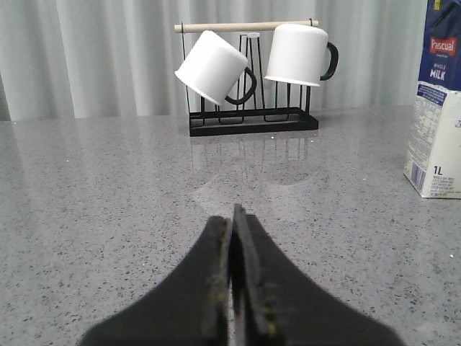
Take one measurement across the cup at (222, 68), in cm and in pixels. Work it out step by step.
Physical size ≈ 8.5 cm
Edge pixels: (202, 96), (236, 50)
Size in pixels = √((236 − 202)² + (96 − 50)²) = 57 px
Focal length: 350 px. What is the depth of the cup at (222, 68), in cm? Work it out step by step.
Depth = focal length × physical size ÷ size in pixels = 350 × 8.5 ÷ 57 = 52.2 cm
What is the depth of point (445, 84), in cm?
33.6
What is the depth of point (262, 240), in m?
0.090
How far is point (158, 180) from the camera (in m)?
0.427
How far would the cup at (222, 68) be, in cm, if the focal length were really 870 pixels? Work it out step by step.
Depth = focal length × physical size ÷ size in pixels = 870 × 8.5 ÷ 57 = 129.7 cm
